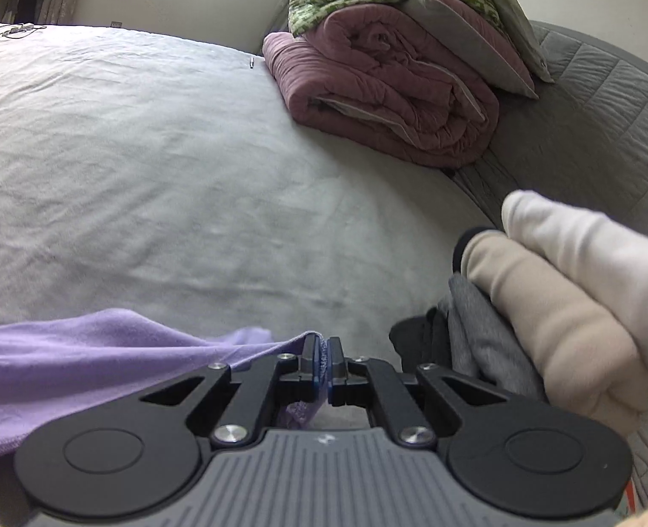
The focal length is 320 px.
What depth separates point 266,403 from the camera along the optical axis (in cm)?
7.3

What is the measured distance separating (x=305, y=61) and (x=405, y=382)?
65.9 cm

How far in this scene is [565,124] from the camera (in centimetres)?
54.4

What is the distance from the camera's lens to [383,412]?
6.9 cm

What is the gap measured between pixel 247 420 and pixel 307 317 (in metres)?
0.172

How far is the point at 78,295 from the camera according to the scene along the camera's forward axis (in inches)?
6.16

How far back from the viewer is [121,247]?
19.9cm

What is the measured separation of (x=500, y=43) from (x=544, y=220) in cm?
63.6

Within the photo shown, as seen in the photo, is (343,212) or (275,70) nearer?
(343,212)

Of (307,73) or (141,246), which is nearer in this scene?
(141,246)

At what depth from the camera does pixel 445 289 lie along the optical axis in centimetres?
35.0

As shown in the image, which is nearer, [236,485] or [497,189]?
[236,485]

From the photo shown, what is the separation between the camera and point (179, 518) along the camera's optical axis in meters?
0.033

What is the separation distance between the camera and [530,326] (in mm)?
143

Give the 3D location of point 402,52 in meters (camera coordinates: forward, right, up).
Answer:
(0.548, 0.165, 0.446)

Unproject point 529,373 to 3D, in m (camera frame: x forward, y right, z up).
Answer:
(0.134, 0.108, -0.058)

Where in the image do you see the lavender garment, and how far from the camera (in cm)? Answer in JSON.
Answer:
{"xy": [87, 359], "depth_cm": 11.3}

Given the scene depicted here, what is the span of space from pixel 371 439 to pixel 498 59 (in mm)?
778
